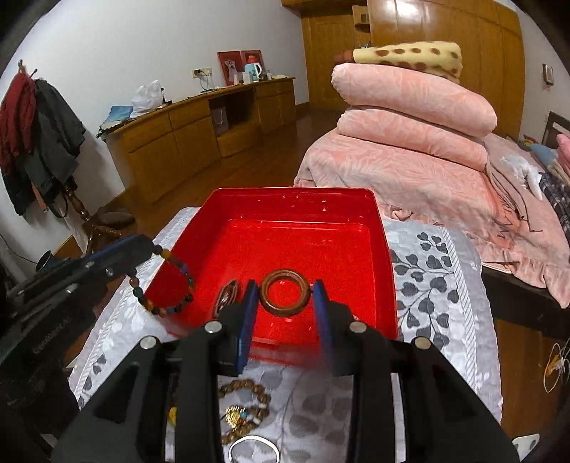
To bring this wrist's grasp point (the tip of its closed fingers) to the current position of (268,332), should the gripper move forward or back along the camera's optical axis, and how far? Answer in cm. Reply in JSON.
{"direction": "forward", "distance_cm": 9.4}

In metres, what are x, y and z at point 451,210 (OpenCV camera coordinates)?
(0.486, -0.069, 0.506)

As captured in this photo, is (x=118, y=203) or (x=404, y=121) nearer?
(x=404, y=121)

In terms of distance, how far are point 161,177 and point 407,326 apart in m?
1.607

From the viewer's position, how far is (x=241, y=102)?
188.5cm

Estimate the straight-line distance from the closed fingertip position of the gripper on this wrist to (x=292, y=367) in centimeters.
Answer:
11.5

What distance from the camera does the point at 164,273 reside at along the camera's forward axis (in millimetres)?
223

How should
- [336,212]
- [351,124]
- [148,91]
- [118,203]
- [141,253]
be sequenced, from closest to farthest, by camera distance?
[141,253]
[336,212]
[351,124]
[148,91]
[118,203]

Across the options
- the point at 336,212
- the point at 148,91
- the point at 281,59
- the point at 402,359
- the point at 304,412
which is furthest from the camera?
the point at 281,59

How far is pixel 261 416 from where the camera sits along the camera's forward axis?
0.147m

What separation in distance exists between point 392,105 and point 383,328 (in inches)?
29.05

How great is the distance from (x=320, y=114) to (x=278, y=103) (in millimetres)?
1048

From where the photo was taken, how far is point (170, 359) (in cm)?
6.2

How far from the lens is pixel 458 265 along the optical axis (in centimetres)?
24.8

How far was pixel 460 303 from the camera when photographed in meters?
0.205

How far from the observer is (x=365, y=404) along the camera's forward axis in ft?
0.141

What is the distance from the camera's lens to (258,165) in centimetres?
167.8

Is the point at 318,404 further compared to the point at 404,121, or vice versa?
the point at 404,121

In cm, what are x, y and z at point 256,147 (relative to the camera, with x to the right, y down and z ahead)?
(-28.0, -82.0, 197.1)

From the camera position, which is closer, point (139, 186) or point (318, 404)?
point (318, 404)

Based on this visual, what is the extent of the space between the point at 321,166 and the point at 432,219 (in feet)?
1.287

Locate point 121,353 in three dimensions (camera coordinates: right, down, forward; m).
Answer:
(-0.218, 0.158, 0.195)

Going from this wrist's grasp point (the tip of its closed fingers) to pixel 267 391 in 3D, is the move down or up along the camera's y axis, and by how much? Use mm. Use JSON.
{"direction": "down", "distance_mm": 118}

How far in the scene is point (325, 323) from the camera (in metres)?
0.085

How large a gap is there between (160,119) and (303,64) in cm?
295.4

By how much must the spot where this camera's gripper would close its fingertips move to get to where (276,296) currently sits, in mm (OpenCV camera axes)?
(-12, 39, 128)

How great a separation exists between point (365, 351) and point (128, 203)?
200.4 centimetres
